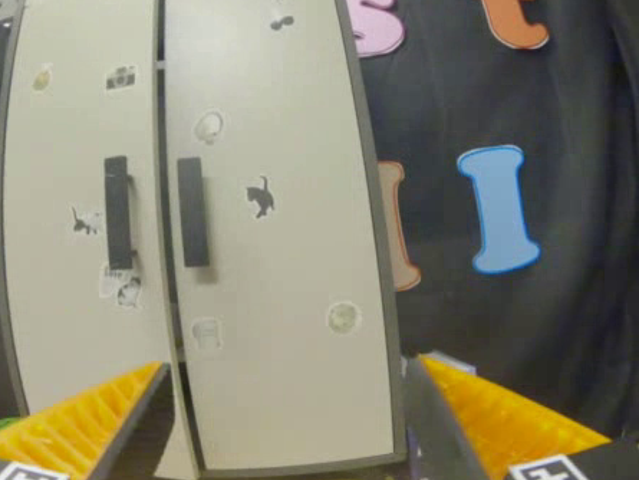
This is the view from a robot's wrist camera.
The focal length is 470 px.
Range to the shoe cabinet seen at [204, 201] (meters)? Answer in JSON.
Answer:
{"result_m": 0.543}
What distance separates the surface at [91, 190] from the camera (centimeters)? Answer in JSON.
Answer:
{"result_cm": 52.4}
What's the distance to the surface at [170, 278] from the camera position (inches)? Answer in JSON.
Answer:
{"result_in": 21.3}
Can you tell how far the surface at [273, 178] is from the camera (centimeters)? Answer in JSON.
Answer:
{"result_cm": 55.4}
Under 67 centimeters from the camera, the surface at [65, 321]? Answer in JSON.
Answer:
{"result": true}
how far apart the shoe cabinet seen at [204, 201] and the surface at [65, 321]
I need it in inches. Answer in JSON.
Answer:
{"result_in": 10.1}
